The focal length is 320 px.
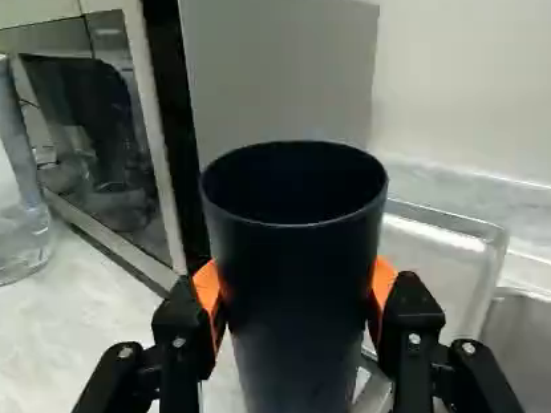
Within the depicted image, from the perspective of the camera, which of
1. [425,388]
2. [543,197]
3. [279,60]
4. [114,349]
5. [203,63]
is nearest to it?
[425,388]

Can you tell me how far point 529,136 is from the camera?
17.08 inches

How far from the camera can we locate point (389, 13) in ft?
1.645

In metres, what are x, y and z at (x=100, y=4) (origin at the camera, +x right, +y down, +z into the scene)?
(-0.127, -0.146, 0.236)

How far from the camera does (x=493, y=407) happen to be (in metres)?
0.094

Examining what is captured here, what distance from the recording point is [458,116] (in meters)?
0.485

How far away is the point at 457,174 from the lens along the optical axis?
0.493 meters

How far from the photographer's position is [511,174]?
462mm

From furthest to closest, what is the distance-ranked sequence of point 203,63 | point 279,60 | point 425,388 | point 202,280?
point 279,60 → point 203,63 → point 202,280 → point 425,388

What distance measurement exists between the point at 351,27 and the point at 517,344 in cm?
45.3

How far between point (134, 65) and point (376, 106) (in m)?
0.443

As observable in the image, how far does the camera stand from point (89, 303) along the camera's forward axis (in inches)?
14.92

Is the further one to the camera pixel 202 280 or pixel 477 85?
pixel 477 85

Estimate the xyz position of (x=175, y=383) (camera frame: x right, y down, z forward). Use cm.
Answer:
(-3.4, 6.0, 11.1)

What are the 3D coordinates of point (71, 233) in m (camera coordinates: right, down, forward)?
(-0.320, 0.042, 0.518)

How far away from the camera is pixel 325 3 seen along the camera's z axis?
34.7 centimetres

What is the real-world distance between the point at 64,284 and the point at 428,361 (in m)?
0.438

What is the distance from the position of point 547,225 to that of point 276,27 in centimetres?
45.6

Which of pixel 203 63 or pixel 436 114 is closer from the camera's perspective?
pixel 203 63

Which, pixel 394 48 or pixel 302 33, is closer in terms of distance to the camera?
pixel 302 33

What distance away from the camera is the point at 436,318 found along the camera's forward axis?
121 mm

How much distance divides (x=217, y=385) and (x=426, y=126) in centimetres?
48.5

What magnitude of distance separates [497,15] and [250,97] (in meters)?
0.383
